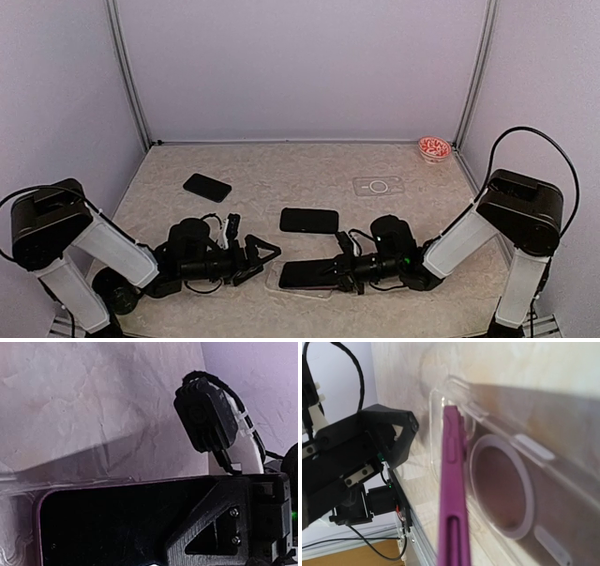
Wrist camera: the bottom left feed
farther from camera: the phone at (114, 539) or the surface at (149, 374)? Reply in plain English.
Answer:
Comparing the surface at (149, 374) and the phone at (114, 539), the more distant object is the surface at (149, 374).
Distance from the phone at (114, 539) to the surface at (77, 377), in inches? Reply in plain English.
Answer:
The surface at (77, 377) and the phone at (114, 539) sit about 4.2 inches from each other.
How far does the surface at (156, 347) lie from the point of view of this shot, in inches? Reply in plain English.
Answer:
The surface at (156, 347) lies at roughly 14.1 inches from the camera.
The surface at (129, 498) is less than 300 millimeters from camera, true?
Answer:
yep
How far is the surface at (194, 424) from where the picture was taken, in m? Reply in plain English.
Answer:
The surface at (194, 424) appears at a camera distance of 0.236 meters.
